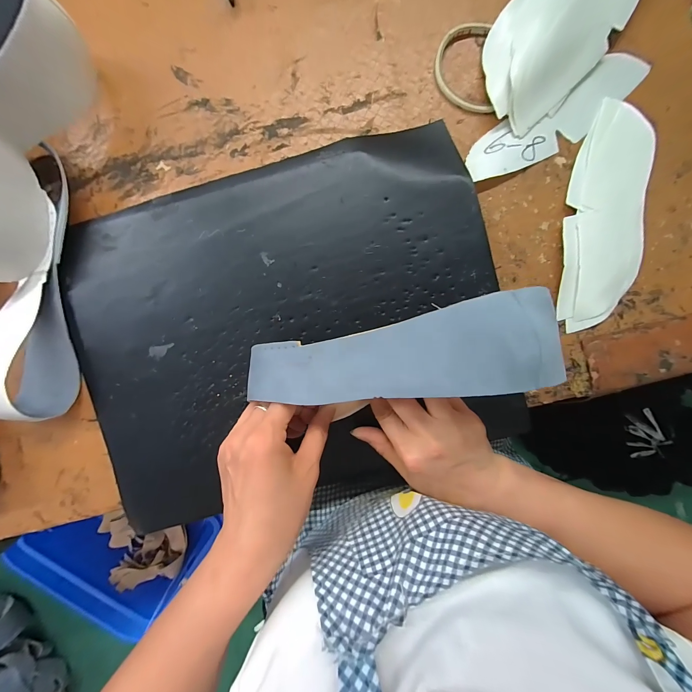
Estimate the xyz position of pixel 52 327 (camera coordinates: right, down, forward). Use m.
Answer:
(-0.297, -0.018, 0.294)

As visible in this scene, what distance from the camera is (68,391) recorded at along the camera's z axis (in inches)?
11.96

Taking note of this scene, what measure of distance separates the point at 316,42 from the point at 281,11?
45mm

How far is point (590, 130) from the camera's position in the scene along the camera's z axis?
28.7 cm

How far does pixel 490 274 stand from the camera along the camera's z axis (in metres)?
0.278

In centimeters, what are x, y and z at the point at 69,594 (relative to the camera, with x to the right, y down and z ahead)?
(-86.0, 77.1, 90.4)

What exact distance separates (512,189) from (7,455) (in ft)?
1.961

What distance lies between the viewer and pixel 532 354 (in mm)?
175

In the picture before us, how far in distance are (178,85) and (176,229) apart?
0.493ft

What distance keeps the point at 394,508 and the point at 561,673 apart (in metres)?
0.122

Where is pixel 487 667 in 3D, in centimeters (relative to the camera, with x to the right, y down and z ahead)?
(7.3, 16.5, 15.0)

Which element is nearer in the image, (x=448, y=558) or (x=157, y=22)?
(x=448, y=558)

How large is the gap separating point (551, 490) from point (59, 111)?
55.3cm

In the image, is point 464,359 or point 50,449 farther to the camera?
point 50,449

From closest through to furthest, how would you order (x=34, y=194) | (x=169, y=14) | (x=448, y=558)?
1. (x=448, y=558)
2. (x=34, y=194)
3. (x=169, y=14)

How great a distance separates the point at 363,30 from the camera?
28.6cm

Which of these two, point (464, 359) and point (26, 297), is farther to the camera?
point (26, 297)

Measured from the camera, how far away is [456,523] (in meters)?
0.196

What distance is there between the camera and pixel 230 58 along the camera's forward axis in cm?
29.0

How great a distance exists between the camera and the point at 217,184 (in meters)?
0.281

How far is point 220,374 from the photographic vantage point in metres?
0.287

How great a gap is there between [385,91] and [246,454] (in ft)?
1.175

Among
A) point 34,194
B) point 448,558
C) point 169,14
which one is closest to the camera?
point 448,558
